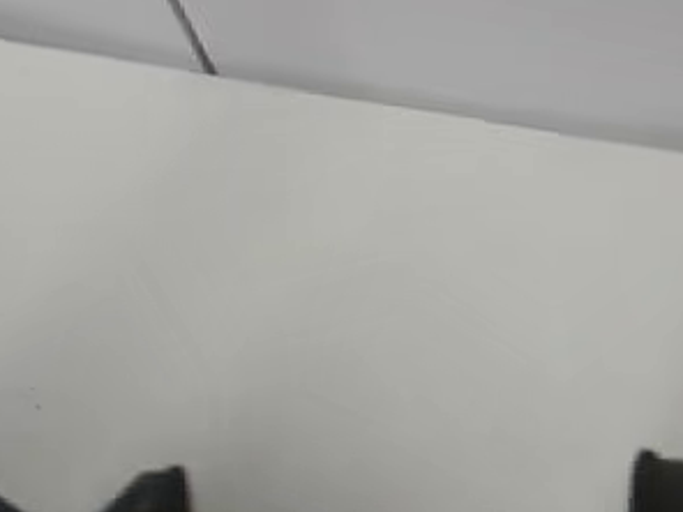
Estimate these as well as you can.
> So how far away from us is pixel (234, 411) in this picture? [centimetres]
Maybe 36.1 centimetres.
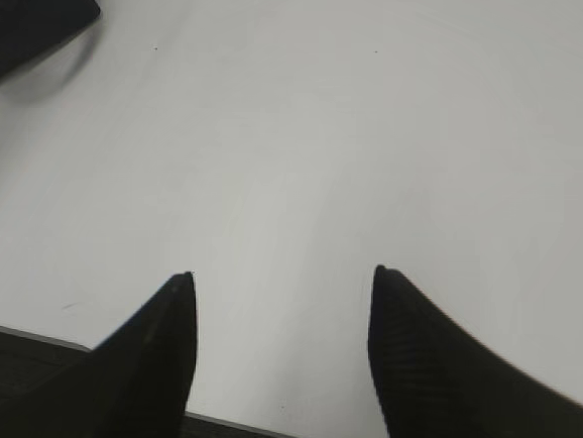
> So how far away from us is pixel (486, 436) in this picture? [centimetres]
Maybe 6.1 centimetres.
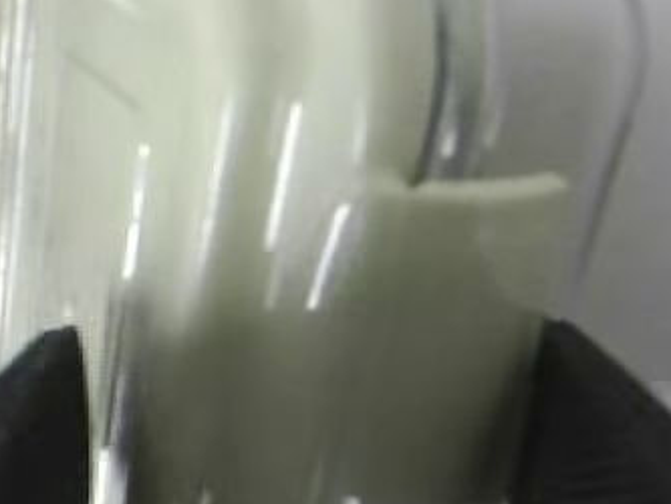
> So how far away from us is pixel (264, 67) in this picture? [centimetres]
Maybe 9.5 centimetres.
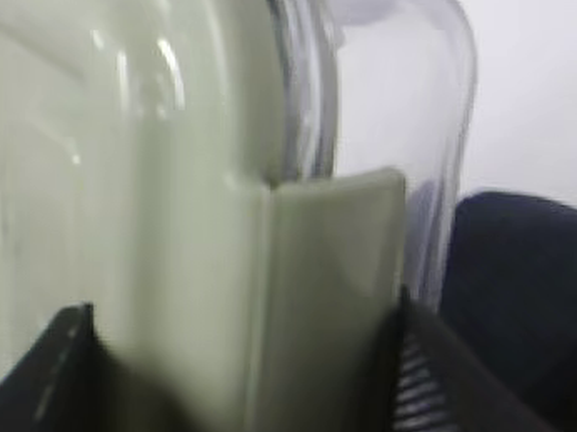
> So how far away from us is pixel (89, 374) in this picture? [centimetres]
Maybe 10.0 centimetres.
